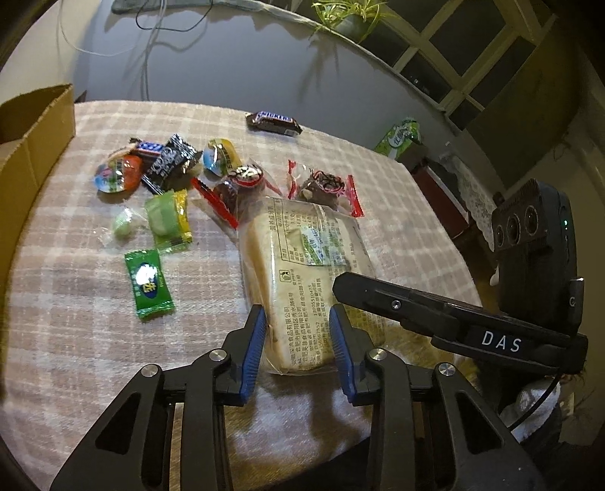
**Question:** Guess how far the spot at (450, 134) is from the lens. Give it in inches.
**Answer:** 36.6 in.

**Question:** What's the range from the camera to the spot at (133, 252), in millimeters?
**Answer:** 130 mm.

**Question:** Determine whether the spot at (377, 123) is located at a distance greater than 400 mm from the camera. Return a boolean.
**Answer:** True

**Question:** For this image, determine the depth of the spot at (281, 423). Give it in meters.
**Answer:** 0.119 m.

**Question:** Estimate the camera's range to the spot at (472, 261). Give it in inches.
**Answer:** 44.4 in.

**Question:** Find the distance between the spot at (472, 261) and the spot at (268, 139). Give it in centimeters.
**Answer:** 140.4 cm.

